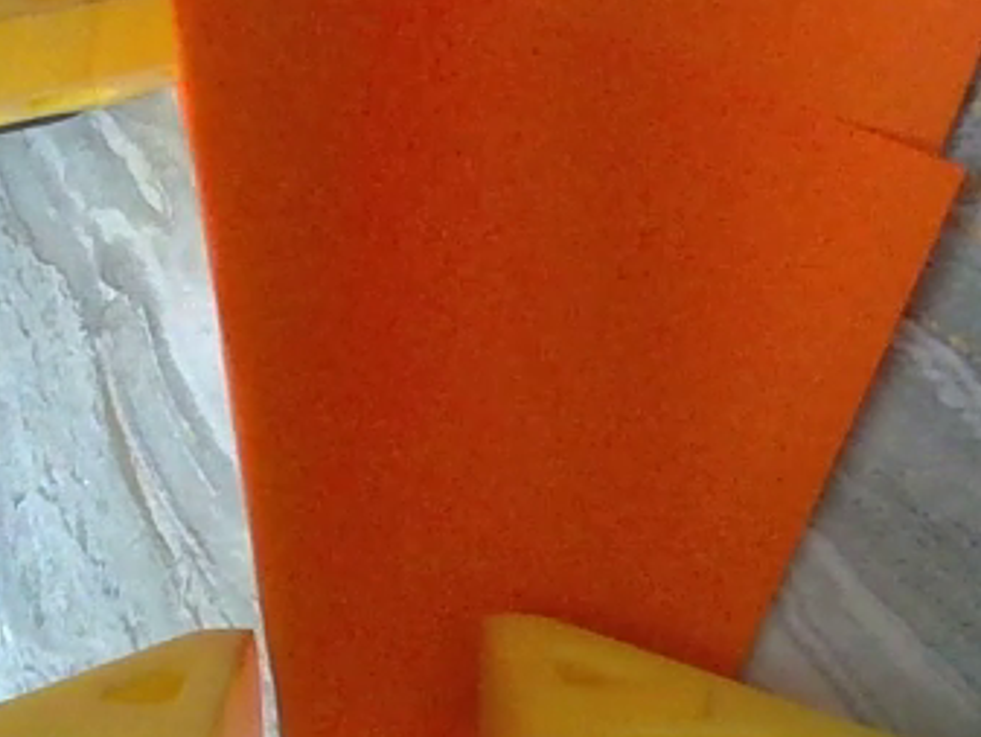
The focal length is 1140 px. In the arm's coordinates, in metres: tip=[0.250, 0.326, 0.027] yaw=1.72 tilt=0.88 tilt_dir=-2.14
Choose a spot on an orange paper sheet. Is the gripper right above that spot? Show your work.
Orange paper sheet: pixel (592, 129)
Spot straight below the gripper: (379, 675)
Offset right in the picture ≈ 0.021 m
Offset up in the picture ≈ 0.043 m
Picture right, in the arm's axes = (cos(yaw), sin(yaw)) = (cos(1.72), sin(1.72)) = (-0.149, 0.989)
Picture up, in the arm's axes = (-sin(yaw), cos(yaw)) = (-0.989, -0.149)
Move = offset right · picture right + offset up · picture up = 0.021 · (-0.149, 0.989) + 0.043 · (-0.989, -0.149) = (-0.046, 0.014) m
Goal = tip + move = (0.250, 0.326) + (-0.046, 0.014) = (0.204, 0.340) m
Length of the move = √((-0.046)² + 0.014²) = 0.048 m
Lined up (within 0.02 m)? 0.048 ≥ 0.02, so no
